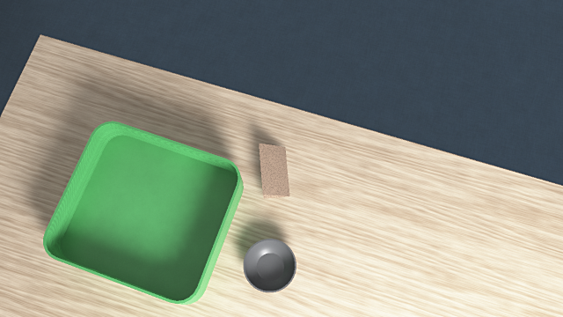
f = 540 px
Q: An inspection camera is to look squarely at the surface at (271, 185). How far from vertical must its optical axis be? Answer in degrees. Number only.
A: 37
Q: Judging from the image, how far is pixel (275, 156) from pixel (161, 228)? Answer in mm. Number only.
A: 262
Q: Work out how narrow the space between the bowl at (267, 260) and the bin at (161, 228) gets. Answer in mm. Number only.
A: 51
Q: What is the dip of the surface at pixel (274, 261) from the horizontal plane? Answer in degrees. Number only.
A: 0
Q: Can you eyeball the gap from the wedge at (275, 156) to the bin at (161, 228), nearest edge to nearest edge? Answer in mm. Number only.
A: 38
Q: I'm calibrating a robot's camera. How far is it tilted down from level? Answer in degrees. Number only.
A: 74
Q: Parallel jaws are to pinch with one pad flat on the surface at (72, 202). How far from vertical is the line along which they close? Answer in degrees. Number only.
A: 90
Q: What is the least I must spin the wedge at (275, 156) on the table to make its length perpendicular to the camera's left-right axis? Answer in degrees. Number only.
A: 3
